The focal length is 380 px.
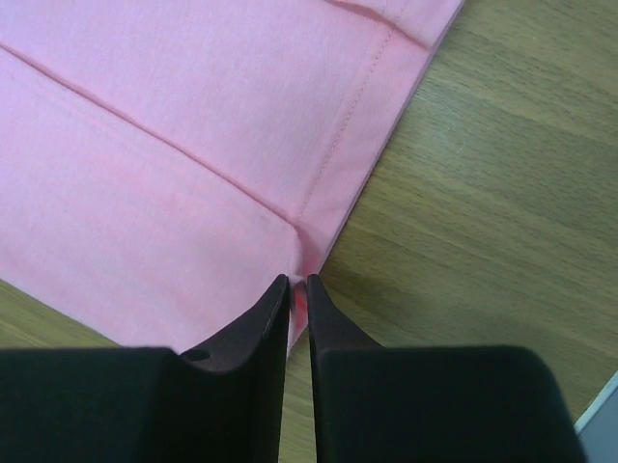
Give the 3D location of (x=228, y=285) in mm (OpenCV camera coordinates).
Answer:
(-39, 24, 182)

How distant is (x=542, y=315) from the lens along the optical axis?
6.40 inches

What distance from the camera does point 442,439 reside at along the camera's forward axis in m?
0.029

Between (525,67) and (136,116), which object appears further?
(136,116)

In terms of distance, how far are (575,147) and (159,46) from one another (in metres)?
0.173

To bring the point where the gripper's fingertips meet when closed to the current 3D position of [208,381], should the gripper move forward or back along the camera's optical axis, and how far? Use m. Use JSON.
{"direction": "back", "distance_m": 0.105}

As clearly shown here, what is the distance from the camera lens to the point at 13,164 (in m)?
0.182

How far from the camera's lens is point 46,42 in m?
0.168

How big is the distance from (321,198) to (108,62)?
0.363 ft

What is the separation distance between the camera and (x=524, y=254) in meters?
0.158

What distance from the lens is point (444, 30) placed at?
140 mm

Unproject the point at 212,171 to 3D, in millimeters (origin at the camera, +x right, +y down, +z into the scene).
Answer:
(-44, -28, 171)

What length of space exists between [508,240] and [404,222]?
4.3cm

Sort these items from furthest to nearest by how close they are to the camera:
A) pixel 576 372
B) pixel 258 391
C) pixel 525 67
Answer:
pixel 576 372 → pixel 525 67 → pixel 258 391

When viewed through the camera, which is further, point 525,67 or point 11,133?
point 11,133

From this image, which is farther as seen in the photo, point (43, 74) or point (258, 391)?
point (43, 74)

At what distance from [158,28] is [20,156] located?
93 mm

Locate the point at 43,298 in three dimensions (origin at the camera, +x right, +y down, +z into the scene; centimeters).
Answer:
(-14.2, 3.4, 20.1)

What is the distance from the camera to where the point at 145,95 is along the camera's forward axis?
166 millimetres

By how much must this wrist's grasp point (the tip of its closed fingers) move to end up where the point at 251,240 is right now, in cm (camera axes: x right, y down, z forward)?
(-2.2, -1.6, 2.6)

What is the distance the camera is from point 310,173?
0.163 metres

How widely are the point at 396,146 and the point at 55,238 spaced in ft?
0.563

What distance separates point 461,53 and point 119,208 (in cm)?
16.4

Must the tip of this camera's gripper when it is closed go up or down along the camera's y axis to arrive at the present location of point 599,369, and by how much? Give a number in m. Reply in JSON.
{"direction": "down", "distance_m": 0.040}

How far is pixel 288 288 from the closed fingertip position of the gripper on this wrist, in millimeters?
5

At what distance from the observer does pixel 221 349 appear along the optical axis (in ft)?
0.258

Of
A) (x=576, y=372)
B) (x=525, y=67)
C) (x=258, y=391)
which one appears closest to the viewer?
(x=258, y=391)
